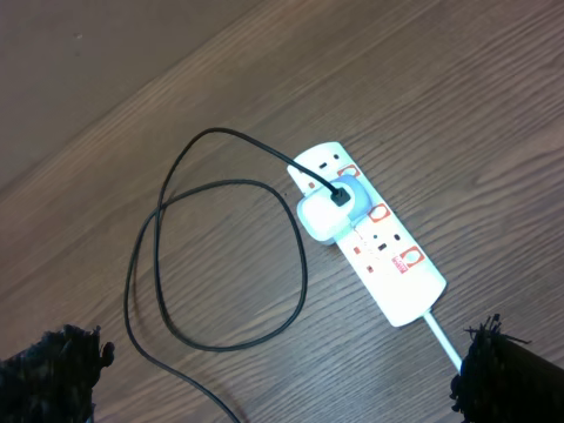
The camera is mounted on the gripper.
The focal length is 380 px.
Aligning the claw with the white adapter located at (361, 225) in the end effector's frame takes 7 centimetres right and 10 centimetres down.
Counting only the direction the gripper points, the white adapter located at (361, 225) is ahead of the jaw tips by 27 centimetres.
